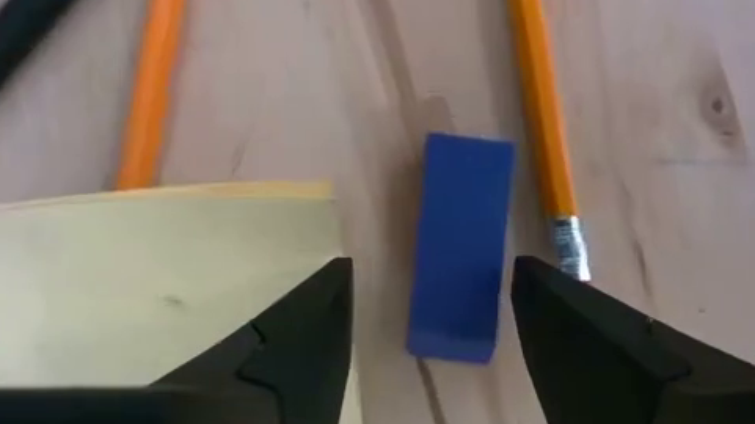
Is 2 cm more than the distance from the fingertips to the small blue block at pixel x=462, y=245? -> yes
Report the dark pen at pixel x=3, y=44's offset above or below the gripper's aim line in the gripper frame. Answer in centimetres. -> Move 4.8 cm up.
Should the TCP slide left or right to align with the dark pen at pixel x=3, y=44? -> My answer: left.
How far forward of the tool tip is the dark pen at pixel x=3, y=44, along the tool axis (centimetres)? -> 2.5 cm in the pointing direction.
